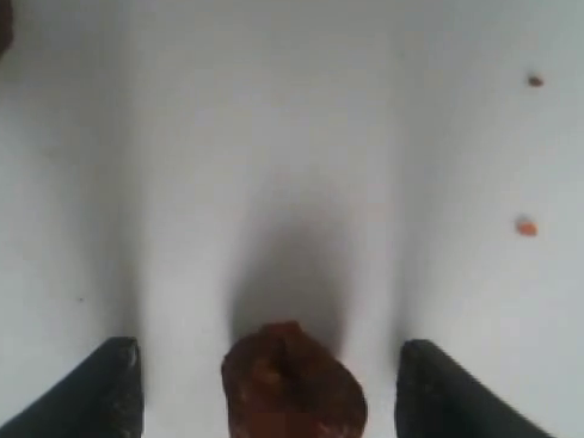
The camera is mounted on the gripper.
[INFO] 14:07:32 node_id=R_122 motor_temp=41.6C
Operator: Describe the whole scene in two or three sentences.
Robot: A close, slightly blurry view shows a pale, smooth surface with soft grey shadows. A shiny reddish-brown lump sits at the bottom between two dark gripper fingertips. A few small reddish-brown specks are scattered on the surface, and part of another dark brown thing shows at the top left corner.
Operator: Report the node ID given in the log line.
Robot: R_122
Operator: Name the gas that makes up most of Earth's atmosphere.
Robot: Nitrogen
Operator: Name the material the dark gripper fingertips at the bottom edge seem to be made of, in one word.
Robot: Rubber
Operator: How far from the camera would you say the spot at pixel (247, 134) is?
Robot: 129 mm or so.
